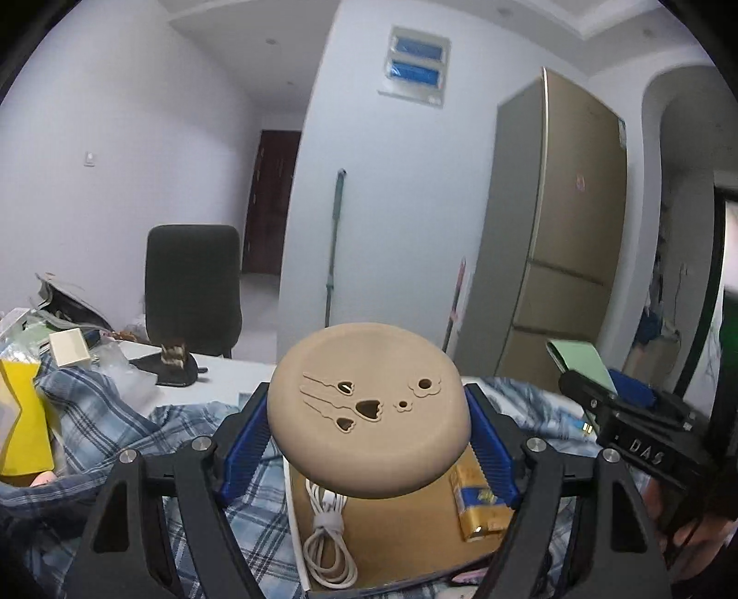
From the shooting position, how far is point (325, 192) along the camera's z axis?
1239 millimetres

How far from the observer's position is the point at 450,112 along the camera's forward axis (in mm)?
1130

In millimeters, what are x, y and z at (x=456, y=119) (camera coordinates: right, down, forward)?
(439, -965, 1141)

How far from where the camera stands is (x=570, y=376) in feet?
0.504

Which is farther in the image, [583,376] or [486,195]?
[486,195]

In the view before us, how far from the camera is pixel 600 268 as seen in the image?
880 mm

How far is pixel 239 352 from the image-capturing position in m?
1.954

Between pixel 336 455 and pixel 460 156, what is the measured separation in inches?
57.53

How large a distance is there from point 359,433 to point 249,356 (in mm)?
2073

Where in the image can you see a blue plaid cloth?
[116, 415]

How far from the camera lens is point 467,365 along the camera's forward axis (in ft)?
4.295

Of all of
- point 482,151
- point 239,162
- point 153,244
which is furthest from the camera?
point 239,162

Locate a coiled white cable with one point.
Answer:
(325,535)

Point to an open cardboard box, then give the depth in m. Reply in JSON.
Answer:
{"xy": [397, 539], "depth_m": 0.176}

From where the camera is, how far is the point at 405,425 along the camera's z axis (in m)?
0.087

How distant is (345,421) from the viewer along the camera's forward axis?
0.289ft

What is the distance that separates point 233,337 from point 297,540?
1.100 metres

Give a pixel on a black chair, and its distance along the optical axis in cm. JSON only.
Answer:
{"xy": [194, 288], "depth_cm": 85.8}

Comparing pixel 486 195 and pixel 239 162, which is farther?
pixel 239 162

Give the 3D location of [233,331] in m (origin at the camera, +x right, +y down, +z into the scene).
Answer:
(-0.565, 0.084, 1.081)

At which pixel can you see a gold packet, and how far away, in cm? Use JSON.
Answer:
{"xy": [480, 502], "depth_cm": 19.9}

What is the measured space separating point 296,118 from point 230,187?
1.422 meters
